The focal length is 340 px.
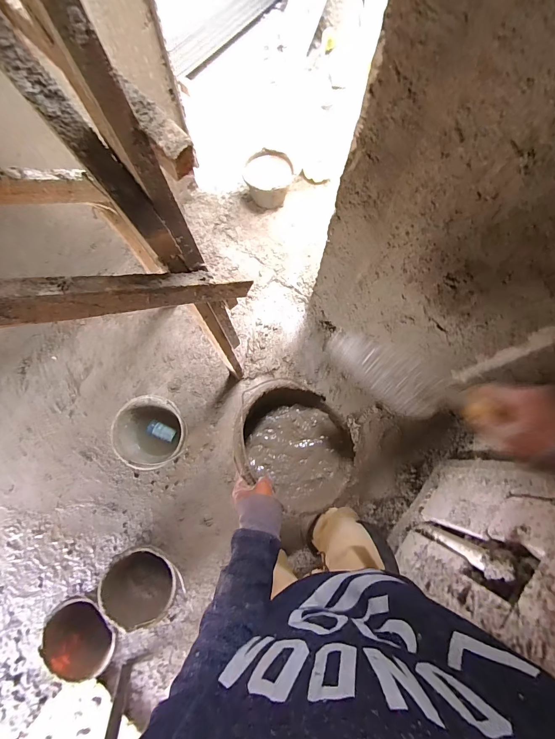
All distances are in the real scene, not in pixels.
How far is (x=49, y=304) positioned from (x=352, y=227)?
29.69 inches

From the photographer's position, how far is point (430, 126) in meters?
0.59

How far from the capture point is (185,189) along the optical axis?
4.920ft

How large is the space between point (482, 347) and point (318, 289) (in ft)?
2.12

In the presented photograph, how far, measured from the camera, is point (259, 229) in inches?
61.71

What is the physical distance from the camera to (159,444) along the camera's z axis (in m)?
1.31

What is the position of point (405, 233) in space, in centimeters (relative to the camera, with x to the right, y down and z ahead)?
(31.1, -33.1, 81.4)

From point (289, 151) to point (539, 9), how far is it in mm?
1333

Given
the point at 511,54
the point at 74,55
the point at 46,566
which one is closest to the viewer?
the point at 74,55

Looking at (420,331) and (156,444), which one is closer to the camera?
(420,331)

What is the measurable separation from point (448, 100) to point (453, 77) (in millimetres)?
31

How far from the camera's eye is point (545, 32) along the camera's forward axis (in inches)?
16.44

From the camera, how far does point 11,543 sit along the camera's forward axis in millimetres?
1186

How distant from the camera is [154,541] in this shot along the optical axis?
3.979 feet

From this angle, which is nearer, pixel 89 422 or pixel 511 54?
pixel 511 54

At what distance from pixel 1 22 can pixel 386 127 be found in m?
0.59

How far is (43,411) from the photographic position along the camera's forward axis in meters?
1.34

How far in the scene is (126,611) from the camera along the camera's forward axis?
1.05m

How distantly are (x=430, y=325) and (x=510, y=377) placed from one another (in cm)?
26.3

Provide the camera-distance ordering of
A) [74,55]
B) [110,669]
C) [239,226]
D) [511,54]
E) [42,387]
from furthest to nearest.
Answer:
[239,226] > [42,387] > [110,669] > [511,54] > [74,55]

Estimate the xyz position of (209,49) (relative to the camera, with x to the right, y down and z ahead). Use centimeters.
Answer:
(-34.5, -162.5, 170.4)

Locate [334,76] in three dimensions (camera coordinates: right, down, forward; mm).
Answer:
(288, -1470, 1682)
